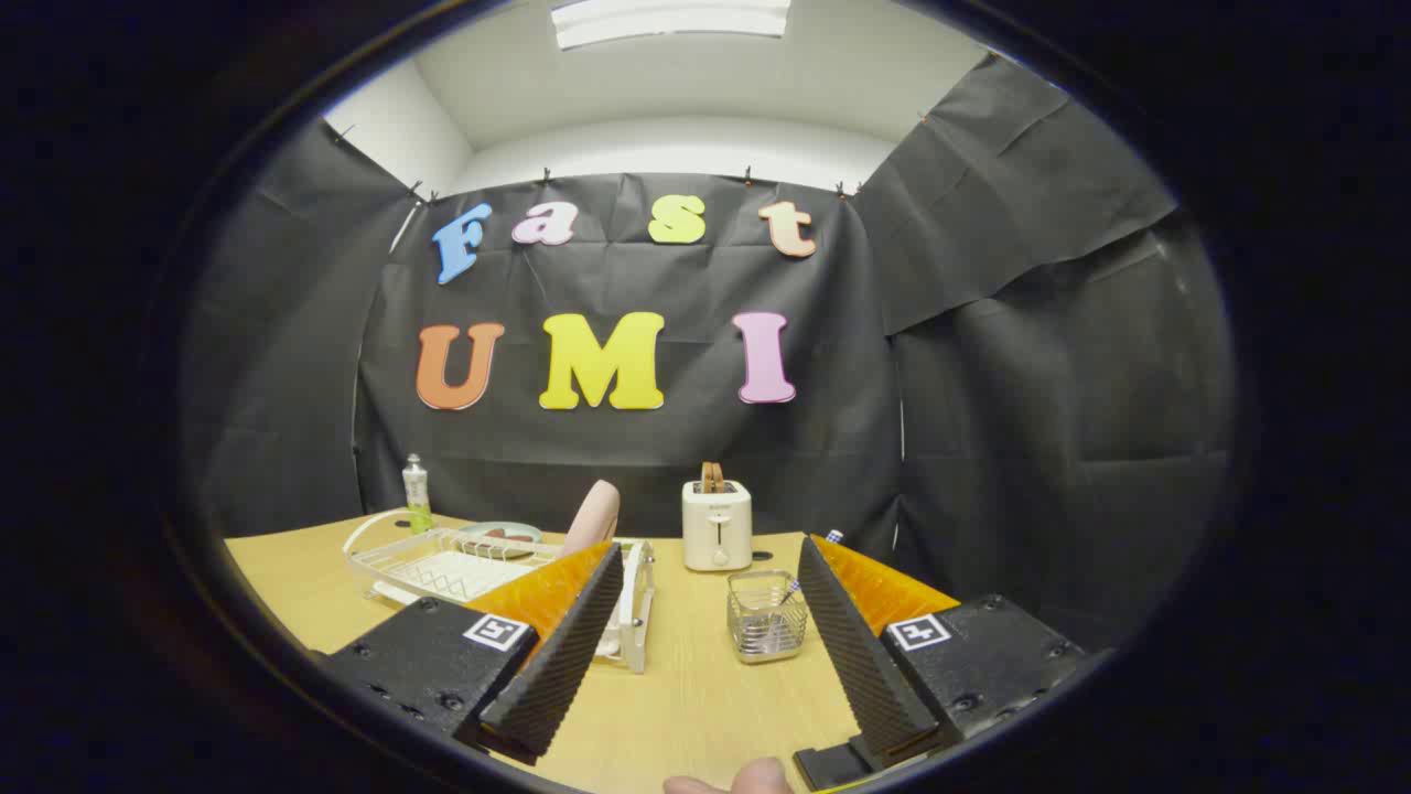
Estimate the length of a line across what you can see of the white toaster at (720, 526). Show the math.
Actual span ≈ 12.1 cm
Edge pixels: (682, 526), (751, 526)
Span in the image = 751 - 682 = 69 px
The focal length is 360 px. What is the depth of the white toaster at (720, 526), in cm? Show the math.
Depth = focal length * actual span / span in the image = 360 * 12.1 / 69 = 63.1 cm
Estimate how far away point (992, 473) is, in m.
0.62
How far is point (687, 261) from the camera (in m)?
1.05
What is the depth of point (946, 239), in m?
0.70
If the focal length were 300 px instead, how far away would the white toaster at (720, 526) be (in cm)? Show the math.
Depth = focal length * actual span / span in the image = 300 * 12.1 / 69 = 52.6 cm
